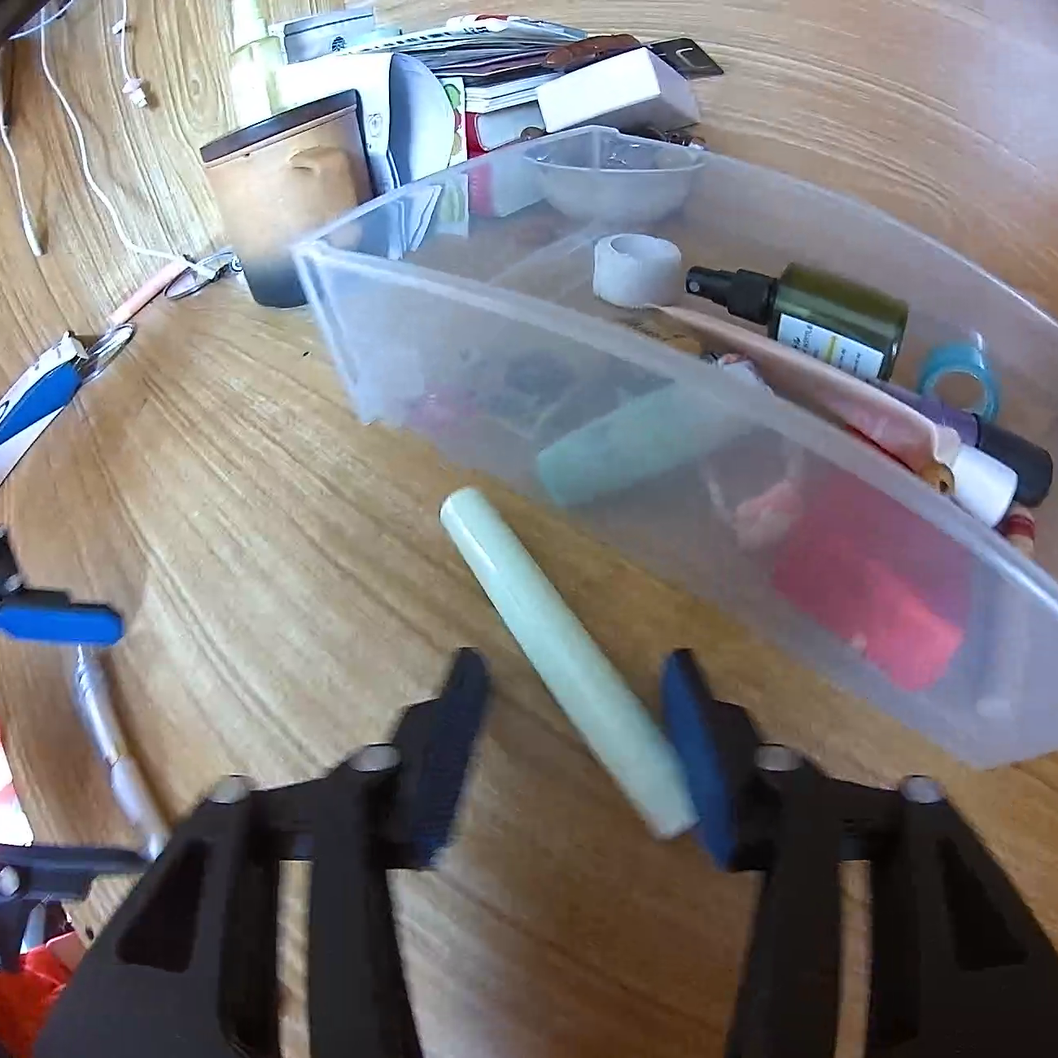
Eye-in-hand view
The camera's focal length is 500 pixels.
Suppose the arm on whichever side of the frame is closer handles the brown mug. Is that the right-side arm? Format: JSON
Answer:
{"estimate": "no"}
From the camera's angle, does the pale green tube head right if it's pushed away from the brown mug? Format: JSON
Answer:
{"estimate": "yes"}
